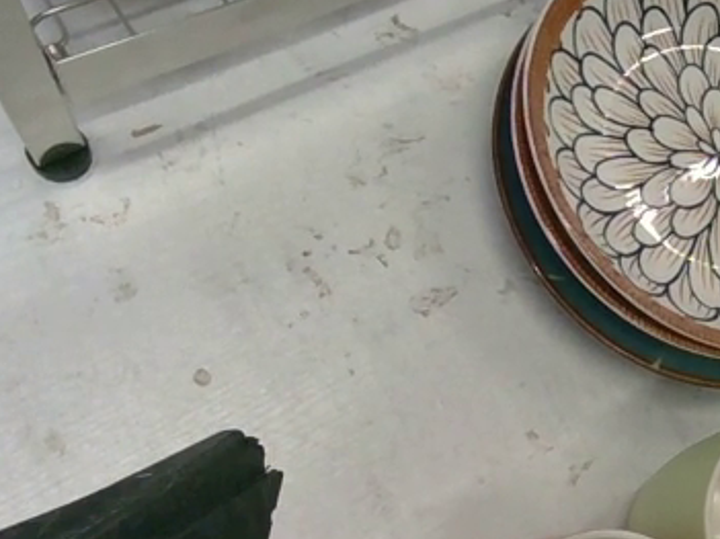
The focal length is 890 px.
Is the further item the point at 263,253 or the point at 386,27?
the point at 386,27

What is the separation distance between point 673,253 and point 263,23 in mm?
195

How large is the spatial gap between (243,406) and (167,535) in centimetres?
26.1

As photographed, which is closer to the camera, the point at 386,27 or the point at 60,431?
the point at 60,431

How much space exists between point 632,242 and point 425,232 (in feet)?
0.305

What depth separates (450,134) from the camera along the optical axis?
424mm

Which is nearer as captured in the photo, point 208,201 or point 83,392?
point 83,392

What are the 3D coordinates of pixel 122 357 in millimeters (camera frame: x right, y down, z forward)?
(-91, 36, 377)

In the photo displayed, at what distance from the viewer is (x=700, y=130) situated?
1.318 ft

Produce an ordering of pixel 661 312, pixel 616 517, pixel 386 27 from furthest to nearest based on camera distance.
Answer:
pixel 386 27, pixel 616 517, pixel 661 312

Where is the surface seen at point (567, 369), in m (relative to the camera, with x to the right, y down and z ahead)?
(0.094, 0.045, 0.392)

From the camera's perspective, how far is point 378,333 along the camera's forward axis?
390 millimetres

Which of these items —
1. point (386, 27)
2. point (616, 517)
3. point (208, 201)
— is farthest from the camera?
point (386, 27)

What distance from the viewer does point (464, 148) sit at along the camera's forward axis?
0.422 m

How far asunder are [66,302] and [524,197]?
18.7cm

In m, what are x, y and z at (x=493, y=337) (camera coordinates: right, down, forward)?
(0.060, 0.030, 0.393)

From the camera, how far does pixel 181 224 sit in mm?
397

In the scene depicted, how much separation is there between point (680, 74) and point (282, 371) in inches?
9.05

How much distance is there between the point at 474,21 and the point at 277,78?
0.101 metres

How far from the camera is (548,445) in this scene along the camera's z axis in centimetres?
37.9

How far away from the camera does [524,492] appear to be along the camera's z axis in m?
0.372

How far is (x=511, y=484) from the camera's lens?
0.373 m

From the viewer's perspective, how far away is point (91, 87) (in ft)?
1.166
